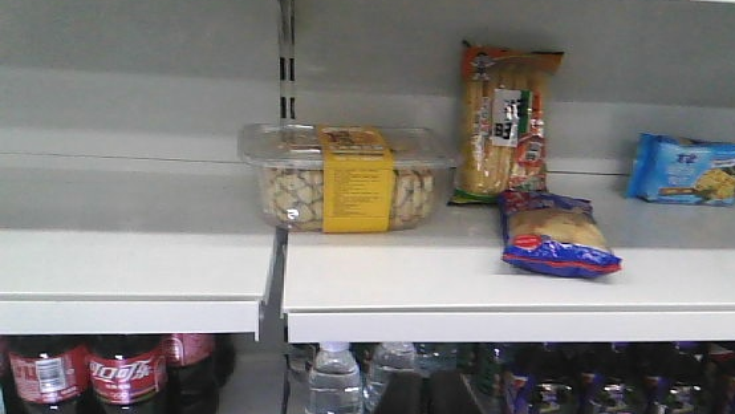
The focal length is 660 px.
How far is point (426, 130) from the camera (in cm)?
82.6
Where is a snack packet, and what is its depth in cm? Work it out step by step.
Position in the image: (552, 236)
Edge pixels: (503, 231), (602, 236)
Span in the image = √((602 − 503)² + (236 − 231)²) = 99 px
Actual span ≈ 10.5 cm
Distance = focal length × actual span / span in the image = 660 × 10.5 / 99 = 70.0 cm
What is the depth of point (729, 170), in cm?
88.7
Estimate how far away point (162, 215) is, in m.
0.738
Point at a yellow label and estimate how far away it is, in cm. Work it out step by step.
Position in the image: (358, 157)
Edge pixels: (324, 179), (393, 179)
Span in the image = 393 − 324 = 69 px
Actual span ≈ 7.2 cm
Distance = focal length × actual span / span in the image = 660 × 7.2 / 69 = 68.9 cm
